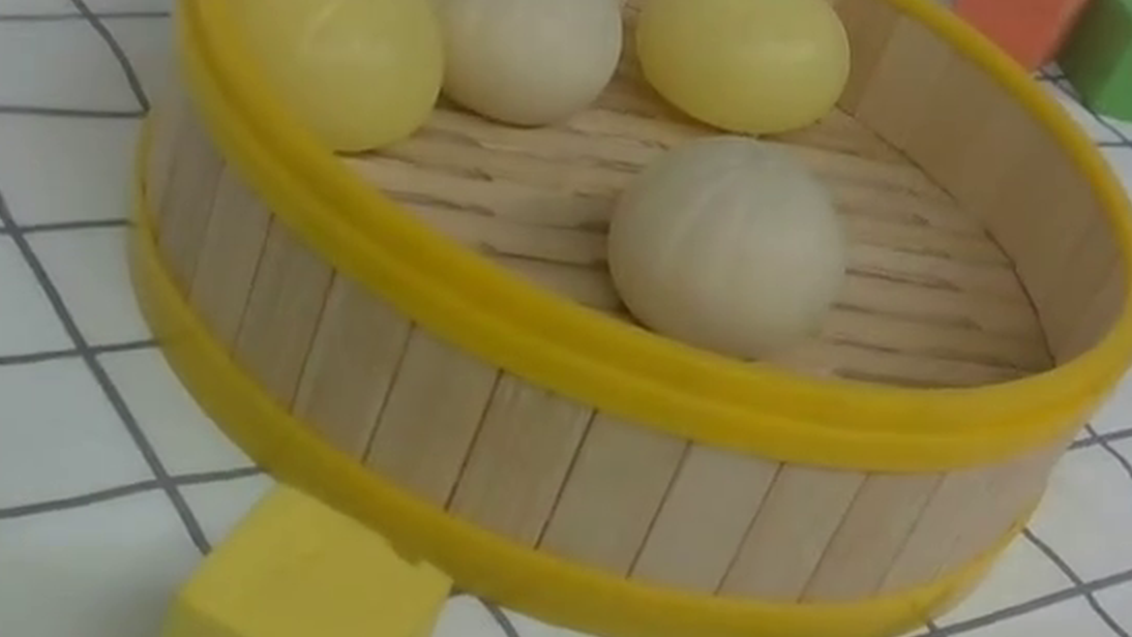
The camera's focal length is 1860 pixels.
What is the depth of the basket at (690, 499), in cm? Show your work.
Real size: about 18.9 cm
Opposite edges: (180, 31), (1052, 467)
Apparent size = sqrt((1052 - 180)^2 + (467 - 31)^2) = 975 px
Distance from the camera = focal length * real size / apparent size = 1860 * 18.9 / 975 = 36.1 cm
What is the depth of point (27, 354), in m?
0.364
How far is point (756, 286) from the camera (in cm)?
38.3
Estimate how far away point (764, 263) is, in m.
0.381
